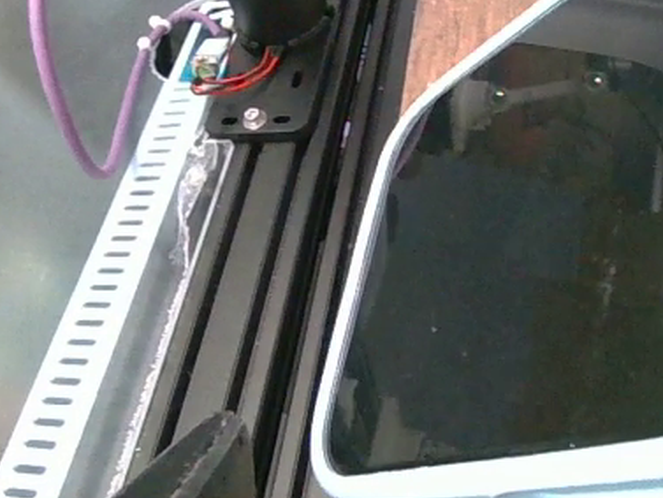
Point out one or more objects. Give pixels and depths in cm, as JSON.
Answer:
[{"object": "light blue case", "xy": [568, 477], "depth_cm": 6.3}, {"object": "dark screen", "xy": [656, 296], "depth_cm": 6.6}]

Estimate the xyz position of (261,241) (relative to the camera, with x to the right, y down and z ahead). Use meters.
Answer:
(-0.039, -0.004, 0.392)

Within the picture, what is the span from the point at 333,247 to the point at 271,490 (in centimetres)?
13.1

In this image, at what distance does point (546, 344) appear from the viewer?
0.075 metres

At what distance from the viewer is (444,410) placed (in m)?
0.083

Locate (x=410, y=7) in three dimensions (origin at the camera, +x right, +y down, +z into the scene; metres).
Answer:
(0.056, -0.170, 0.470)

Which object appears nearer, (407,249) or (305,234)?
(407,249)

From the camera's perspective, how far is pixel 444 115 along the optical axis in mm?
116

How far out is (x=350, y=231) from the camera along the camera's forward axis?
1.275ft

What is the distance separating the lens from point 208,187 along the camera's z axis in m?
0.422

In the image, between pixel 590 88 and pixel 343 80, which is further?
pixel 343 80

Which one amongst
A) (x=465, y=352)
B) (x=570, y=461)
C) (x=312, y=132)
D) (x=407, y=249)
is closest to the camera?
(x=570, y=461)

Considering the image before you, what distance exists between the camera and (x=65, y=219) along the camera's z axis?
0.439m

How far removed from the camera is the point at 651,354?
6.3cm

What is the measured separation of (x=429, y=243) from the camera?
0.102m

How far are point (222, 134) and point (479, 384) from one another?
0.377 m

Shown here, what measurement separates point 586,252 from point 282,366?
0.288m

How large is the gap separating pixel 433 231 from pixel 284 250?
0.933ft
